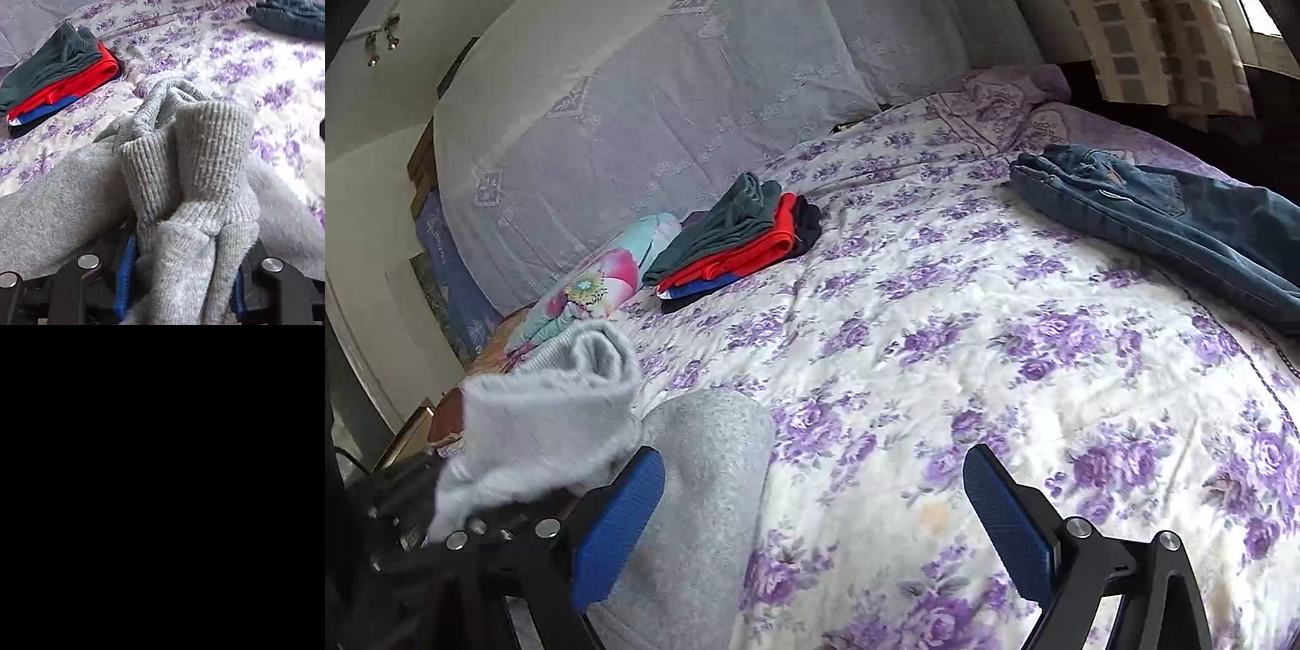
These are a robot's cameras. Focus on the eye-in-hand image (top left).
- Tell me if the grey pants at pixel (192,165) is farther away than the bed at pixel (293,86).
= no
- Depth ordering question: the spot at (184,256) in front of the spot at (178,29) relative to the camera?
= yes
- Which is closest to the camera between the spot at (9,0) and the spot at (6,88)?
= spot at (6,88)
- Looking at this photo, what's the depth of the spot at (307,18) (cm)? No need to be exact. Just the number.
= 38
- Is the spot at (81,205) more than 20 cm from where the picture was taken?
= no
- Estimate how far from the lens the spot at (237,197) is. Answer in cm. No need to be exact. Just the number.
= 9
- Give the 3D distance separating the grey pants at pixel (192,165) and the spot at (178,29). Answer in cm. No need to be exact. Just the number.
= 61
